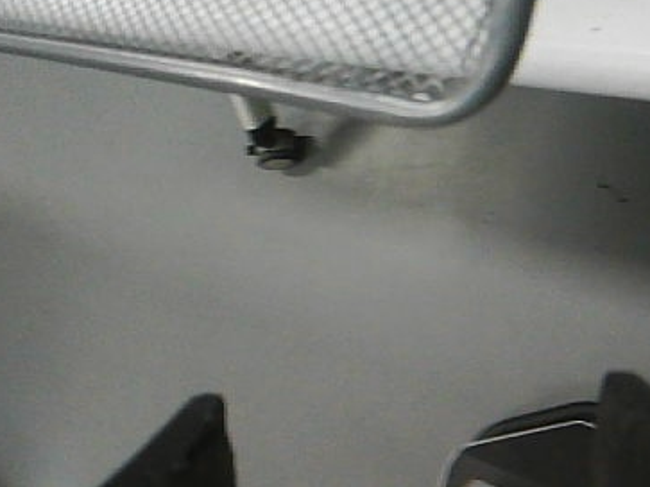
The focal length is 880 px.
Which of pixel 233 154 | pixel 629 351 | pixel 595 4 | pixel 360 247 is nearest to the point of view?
pixel 595 4

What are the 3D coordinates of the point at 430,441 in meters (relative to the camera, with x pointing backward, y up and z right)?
(-1.190, -0.266, 0.143)

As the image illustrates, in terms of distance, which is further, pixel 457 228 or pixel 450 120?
pixel 457 228

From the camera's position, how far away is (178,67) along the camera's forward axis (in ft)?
0.678

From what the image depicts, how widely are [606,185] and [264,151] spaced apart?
1.894 ft

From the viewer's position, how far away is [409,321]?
122.5 centimetres

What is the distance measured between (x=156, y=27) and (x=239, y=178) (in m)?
1.104

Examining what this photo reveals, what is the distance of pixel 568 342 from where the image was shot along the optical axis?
1.060 meters

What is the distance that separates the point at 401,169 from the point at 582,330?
1.170 feet

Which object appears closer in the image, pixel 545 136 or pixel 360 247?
pixel 545 136

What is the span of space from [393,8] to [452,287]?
91.2 cm

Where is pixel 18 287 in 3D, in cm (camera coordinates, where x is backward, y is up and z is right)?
(-188.9, -8.8, -62.4)

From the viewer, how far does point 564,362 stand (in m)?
1.061

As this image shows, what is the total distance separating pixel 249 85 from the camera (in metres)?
0.187

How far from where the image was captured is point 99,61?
9.22 inches

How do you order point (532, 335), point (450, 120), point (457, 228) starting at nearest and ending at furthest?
1. point (450, 120)
2. point (532, 335)
3. point (457, 228)

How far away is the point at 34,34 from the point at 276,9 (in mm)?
99

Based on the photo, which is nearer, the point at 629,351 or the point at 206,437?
the point at 206,437

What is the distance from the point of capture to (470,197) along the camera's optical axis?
117.1 cm

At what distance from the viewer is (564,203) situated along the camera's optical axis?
107.0cm

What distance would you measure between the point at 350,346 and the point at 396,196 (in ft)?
0.756

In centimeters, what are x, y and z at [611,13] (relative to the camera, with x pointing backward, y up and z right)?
(-24.0, 6.4, 8.0)

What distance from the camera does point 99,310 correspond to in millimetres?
1709
